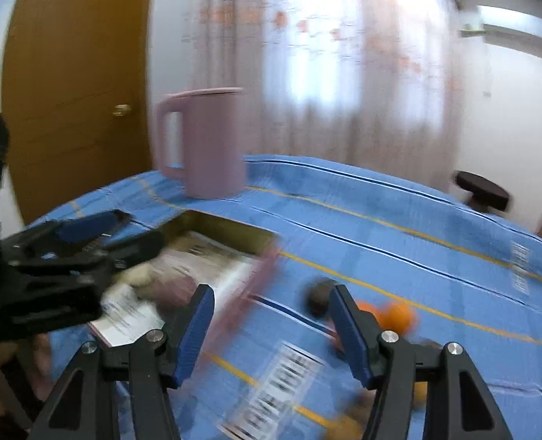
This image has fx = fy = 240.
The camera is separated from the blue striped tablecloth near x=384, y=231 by 34.6 cm.
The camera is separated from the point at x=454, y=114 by 158.0 cm.
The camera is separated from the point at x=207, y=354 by 17.3 cm.
